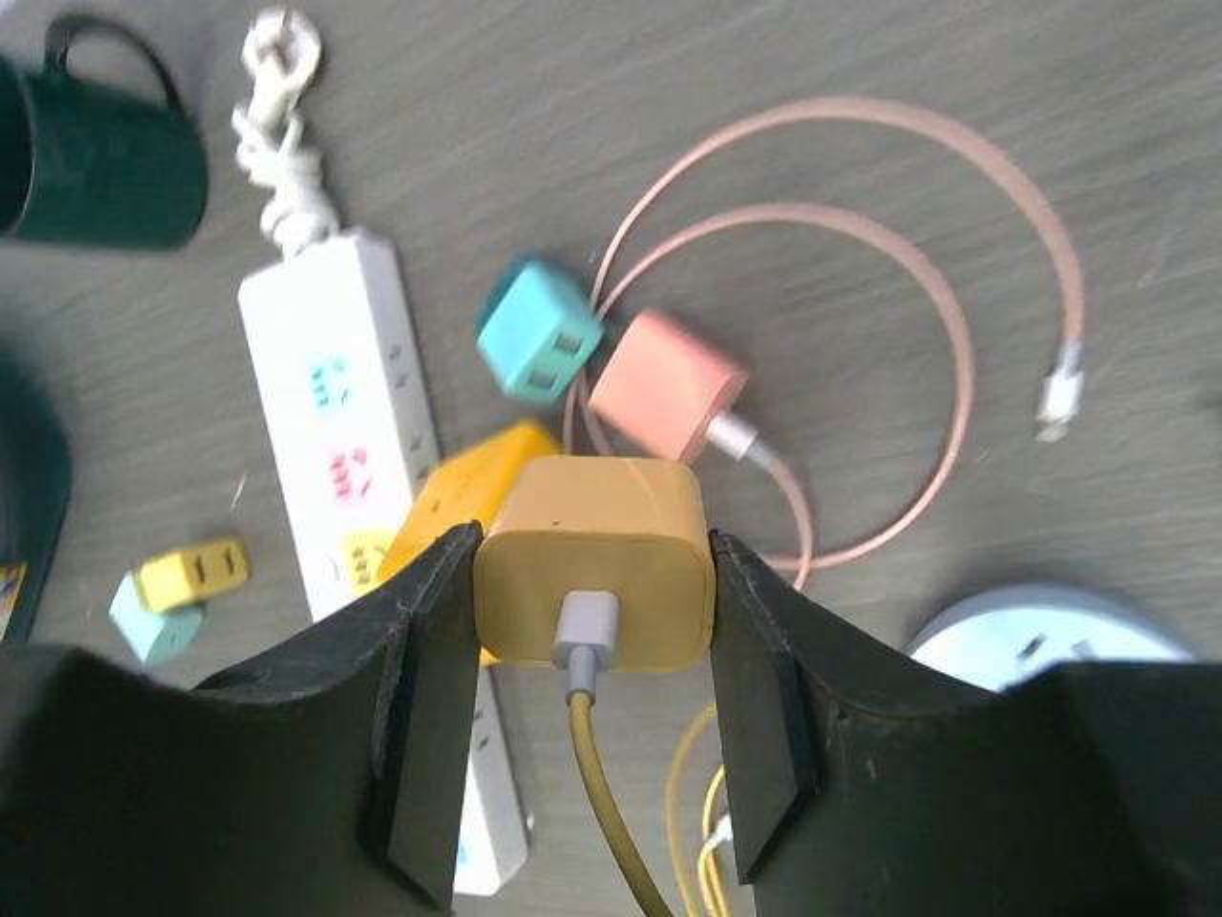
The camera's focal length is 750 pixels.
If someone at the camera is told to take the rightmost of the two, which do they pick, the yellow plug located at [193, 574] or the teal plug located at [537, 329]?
the teal plug
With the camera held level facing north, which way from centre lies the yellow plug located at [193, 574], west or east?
west
